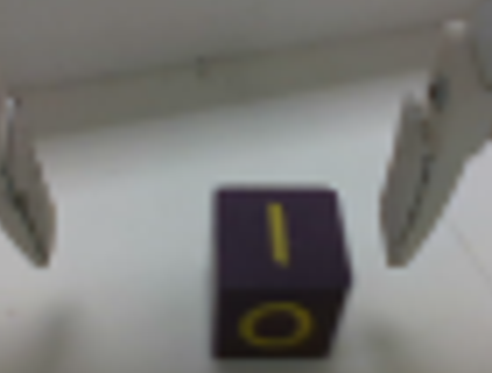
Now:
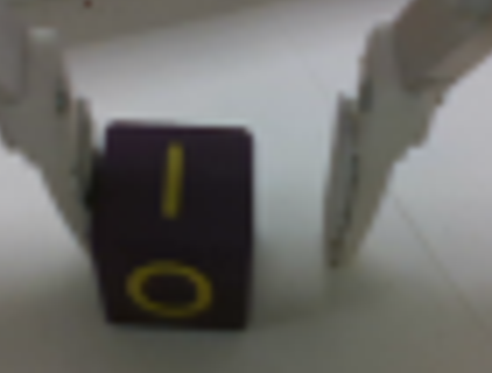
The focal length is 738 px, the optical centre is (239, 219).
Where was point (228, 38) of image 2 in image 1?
[326, 112]
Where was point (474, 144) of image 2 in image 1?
out of view
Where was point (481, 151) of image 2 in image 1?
out of view
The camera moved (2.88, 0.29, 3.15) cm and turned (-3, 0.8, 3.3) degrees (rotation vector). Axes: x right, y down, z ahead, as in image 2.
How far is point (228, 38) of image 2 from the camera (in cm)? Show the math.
Same point in image 1: (326, 112)
Lens distortion: small
Without the rotation = (326, 112) rotated by (3, -0.8, -3.3) degrees = (309, 68)
Shift in x = 309 - 228 = 81 px
Pixels from centre = 309 - 239 = 70 px
Depth = (focal length · move right - pixels from centre · move ahead) / shift = (738 · 2.88 - 70 · 3.15) / 81 = (2125.44 - 220.5) / 81 = 1904.94 / 81 = 23.5 cm
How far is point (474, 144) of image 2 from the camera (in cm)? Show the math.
Same point in image 1: out of view, so can't triangulate
Estimated depth ≈ 21.0 cm
